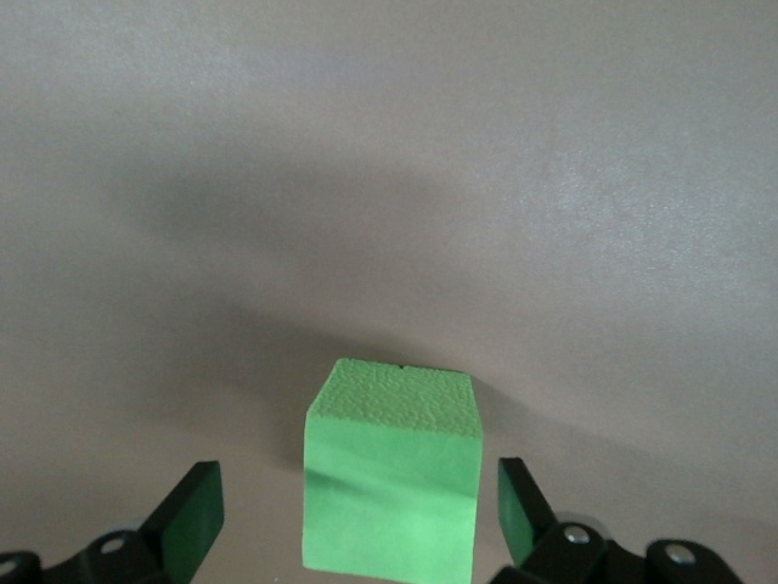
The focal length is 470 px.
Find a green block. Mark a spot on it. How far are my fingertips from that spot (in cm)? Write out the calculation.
Where the fingertips would meet: pixel (360, 465), depth: about 16.4 cm
Green block: pixel (393, 432), depth: about 15.5 cm
Ahead = object depth - fingertip depth = 15.5 - 16.4 = -0.9 cm
Right of the fingertips: about 1.1 cm
Down from the fingertips: about -1.4 cm
Straight-line distance = sqrt(ahead^2 + right^2 + down^2) = sqrt((-0.9)^2 + 1.1^2 + (-1.4)^2) = 2.0 cm
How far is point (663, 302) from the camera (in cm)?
19.5
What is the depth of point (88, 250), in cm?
21.3
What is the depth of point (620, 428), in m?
0.21
